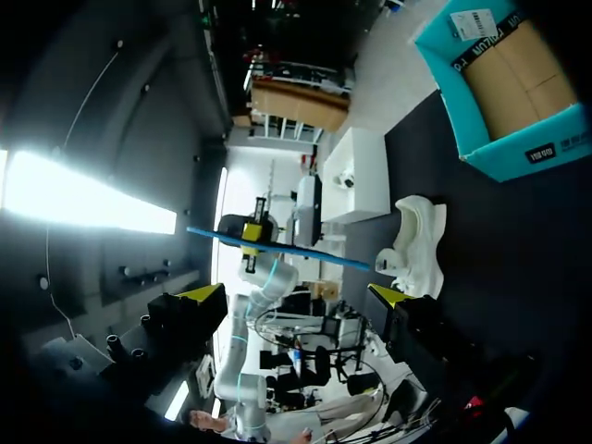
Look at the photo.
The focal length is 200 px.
(1) Estimate the distance from the camera to the spot at (163, 80). Roughly is fine.
Solution: I'd say 2.1 meters.
(2) how far away is the spot at (219, 344) from the camera in this shot
Roughly is fine.
Solution: Looks like 4.4 meters.
(3) the spot at (133, 213) vs the spot at (252, 172), which is further away
Solution: Farther: the spot at (252, 172)
(4) Looking at this photo, what's the depth of the spot at (221, 339)? Roughly is fine.
Solution: It's about 4.4 meters away.
